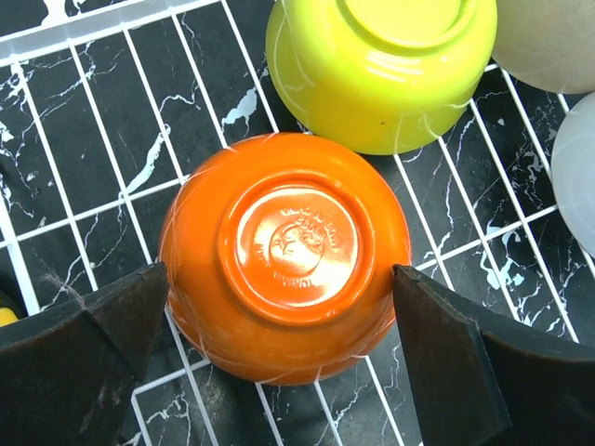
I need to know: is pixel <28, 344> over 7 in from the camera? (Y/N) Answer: N
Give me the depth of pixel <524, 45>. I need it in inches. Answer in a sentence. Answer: It's 8.1 in away.
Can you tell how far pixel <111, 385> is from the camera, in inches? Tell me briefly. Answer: Somewhere near 4.1 in.
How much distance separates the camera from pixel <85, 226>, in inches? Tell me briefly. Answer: Roughly 9.0 in from the viewpoint.
